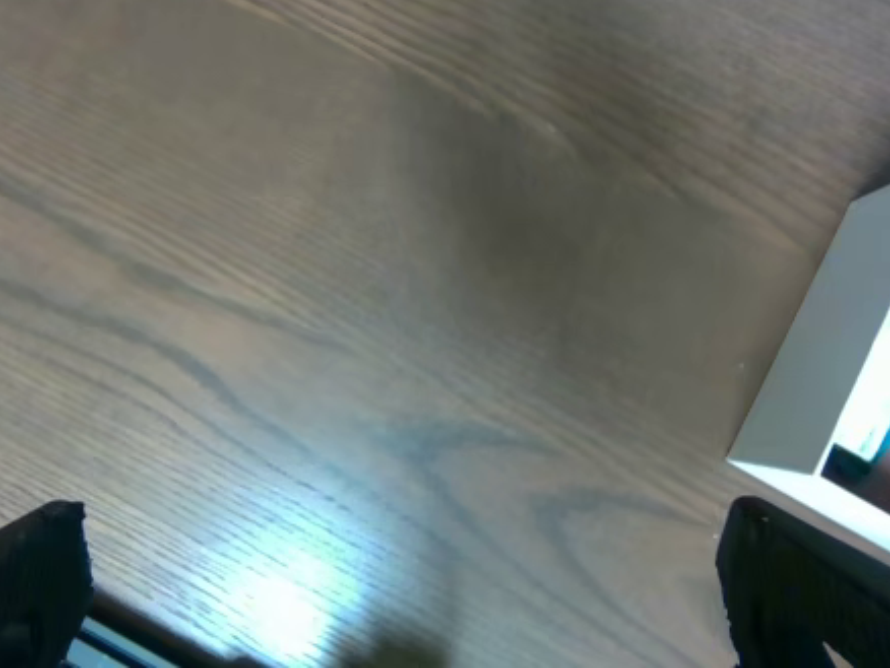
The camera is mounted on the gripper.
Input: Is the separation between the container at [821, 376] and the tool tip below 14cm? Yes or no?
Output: no
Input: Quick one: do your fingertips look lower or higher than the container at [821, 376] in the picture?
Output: lower
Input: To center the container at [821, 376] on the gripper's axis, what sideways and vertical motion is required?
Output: right: 23.0cm, then down: 11.7cm
